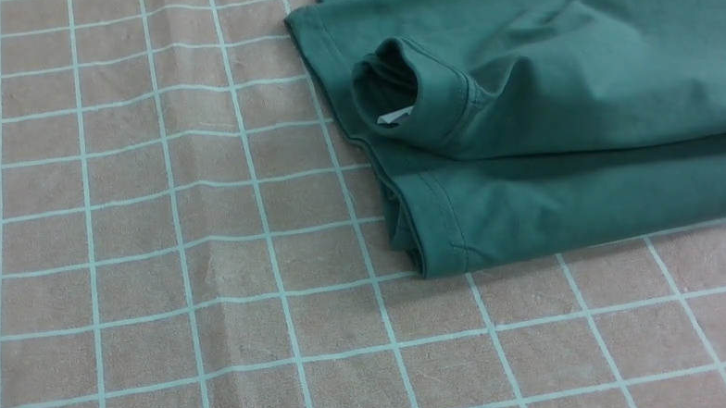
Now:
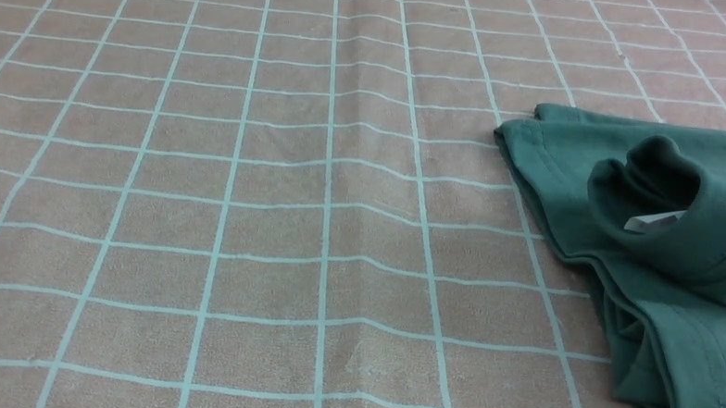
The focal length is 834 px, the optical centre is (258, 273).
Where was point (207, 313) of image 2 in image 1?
[95, 262]
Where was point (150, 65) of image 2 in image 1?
out of view
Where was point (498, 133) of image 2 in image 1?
[287, 23]
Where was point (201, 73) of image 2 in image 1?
[25, 21]
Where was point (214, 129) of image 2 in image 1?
[53, 81]
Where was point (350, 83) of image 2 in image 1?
out of view
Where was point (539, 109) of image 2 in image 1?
out of view
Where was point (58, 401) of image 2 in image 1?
[9, 365]
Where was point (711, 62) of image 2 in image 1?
out of view
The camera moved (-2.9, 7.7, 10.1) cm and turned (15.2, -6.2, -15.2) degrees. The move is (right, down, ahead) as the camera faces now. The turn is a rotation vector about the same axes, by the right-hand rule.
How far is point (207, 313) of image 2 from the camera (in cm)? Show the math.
Match in image 1: (95, 262)
Lens distortion: small
Corrected for the turn = (95, 262) rotated by (-15.2, 6.2, 15.2) degrees = (163, 452)
Parallax in y = 452 - 313 = 139 px
Pixels from centre = 452 - 273 = 179 px
Depth = (focal length × move down - pixels from centre × move ahead) / parallax = (834 × 7.7 - 179 × 10.1) / 139 = (6421.8 - 1807.9) / 139 = 4613.9 / 139 = 33.2 cm
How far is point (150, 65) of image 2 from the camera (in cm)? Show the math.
Match in image 1: out of view, so can't triangulate
Depth ≈ 50.0 cm
